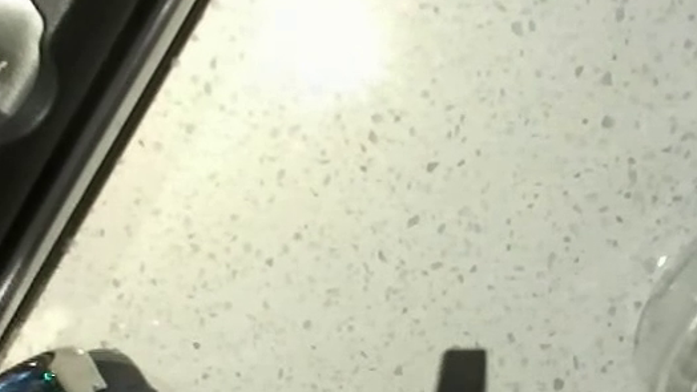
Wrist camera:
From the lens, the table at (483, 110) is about 13 inches away.
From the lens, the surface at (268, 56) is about 14 inches away.
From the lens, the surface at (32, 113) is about 13 inches away.
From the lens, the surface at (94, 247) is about 15 inches away.
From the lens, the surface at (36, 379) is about 13 inches away.
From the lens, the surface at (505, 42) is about 13 inches away.
